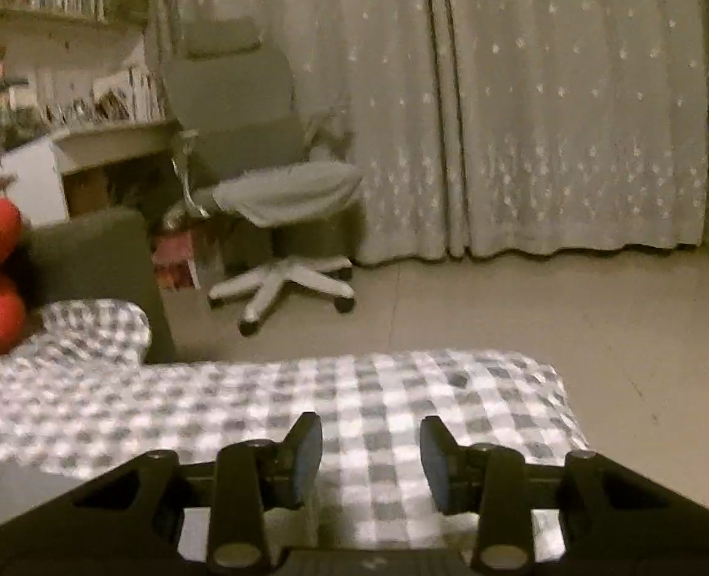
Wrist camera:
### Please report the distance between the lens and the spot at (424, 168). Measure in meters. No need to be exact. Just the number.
1.8

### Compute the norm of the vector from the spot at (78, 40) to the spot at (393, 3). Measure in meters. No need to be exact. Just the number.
1.3

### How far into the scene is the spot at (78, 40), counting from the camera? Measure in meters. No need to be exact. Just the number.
1.5

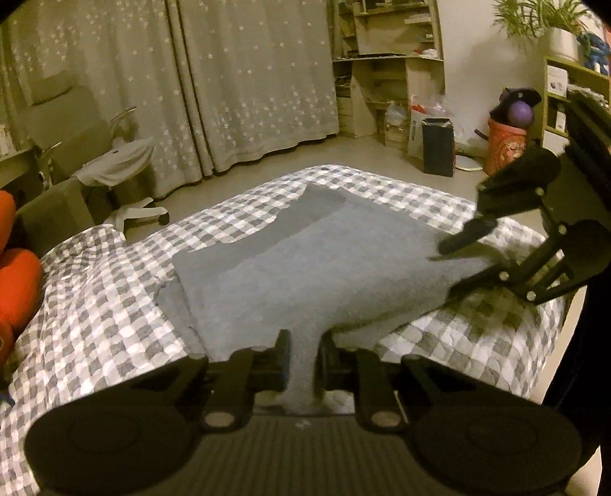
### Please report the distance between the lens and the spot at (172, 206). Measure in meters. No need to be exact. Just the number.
1.6

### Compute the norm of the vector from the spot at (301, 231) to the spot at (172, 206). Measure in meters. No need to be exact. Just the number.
1.6

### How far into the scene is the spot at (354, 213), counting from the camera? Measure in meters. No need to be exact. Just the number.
0.3

